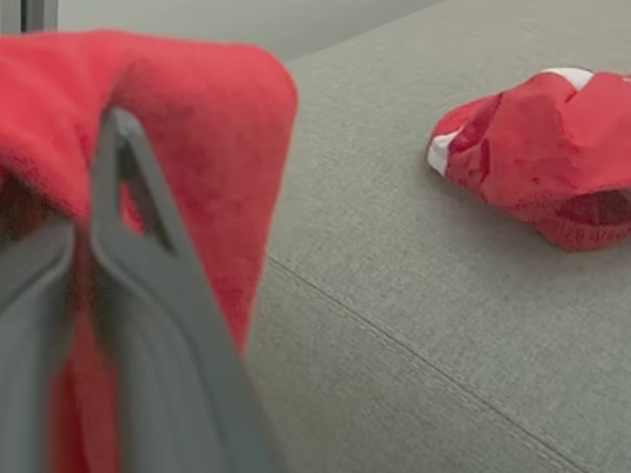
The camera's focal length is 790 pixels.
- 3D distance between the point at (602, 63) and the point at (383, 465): 16.6 inches
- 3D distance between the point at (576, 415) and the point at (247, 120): 13.9 inches
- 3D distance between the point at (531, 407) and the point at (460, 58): 13.7 inches
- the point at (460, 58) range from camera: 27.5 inches
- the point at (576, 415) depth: 17.0 inches
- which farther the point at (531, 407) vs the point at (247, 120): the point at (531, 407)
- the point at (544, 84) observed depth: 18.4 inches
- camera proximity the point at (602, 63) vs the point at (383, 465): the point at (383, 465)
